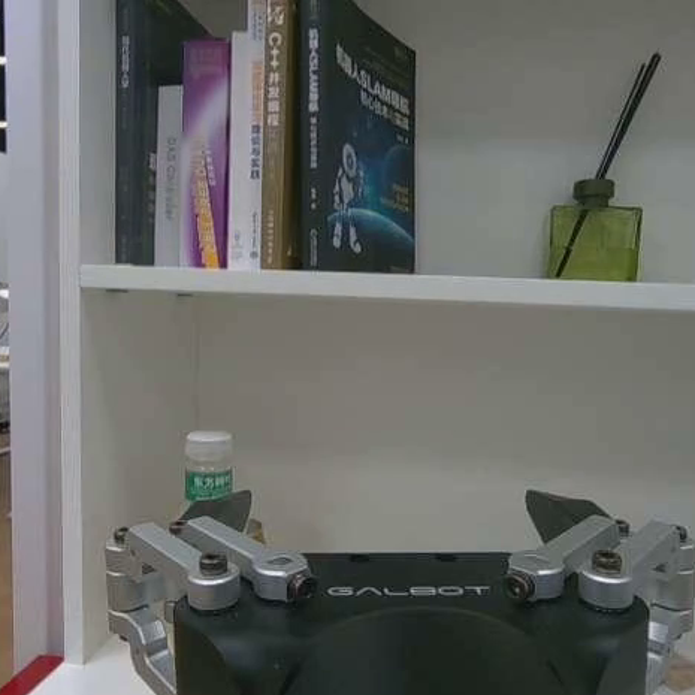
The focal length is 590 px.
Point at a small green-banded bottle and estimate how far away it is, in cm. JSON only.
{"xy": [604, 250], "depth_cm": 60.4}
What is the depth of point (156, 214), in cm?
54.1
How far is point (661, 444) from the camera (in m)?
0.65
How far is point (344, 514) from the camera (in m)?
0.71
